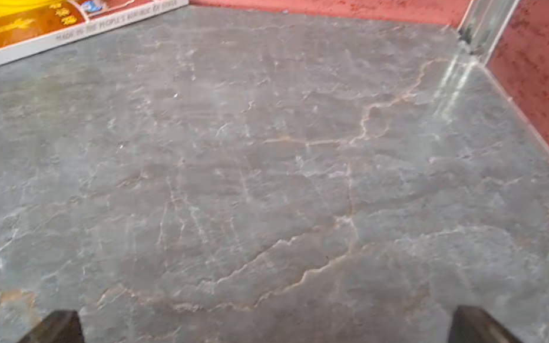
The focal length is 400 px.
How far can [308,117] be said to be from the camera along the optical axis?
12.63 inches

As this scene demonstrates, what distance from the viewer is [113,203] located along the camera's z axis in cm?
24.6

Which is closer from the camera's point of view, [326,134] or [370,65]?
[326,134]

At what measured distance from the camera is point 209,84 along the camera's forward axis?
333mm

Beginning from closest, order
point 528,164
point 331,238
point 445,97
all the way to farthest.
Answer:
point 331,238, point 528,164, point 445,97

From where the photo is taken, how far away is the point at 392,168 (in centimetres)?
29.6

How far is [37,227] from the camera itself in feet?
0.751

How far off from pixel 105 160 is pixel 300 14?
264mm

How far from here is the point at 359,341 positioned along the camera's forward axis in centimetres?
21.6

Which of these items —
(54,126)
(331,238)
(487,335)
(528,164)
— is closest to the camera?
(487,335)

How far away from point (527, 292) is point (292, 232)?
0.138 m

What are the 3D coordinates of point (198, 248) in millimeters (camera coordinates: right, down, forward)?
(-44, 40, 235)

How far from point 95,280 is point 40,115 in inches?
5.43

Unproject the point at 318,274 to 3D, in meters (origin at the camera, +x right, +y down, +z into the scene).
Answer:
(0.024, 0.052, 0.235)

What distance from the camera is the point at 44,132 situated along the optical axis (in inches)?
10.79

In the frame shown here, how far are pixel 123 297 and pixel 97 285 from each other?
0.016 metres

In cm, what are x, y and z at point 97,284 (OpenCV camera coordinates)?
(-9.3, 5.4, 21.4)

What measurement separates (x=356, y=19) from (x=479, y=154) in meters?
0.197

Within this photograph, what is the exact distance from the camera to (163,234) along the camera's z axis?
23.8cm

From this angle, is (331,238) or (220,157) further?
(220,157)

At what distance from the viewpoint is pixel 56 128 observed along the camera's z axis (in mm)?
278

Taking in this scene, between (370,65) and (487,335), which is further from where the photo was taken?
(370,65)

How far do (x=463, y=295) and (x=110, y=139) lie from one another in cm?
24.2
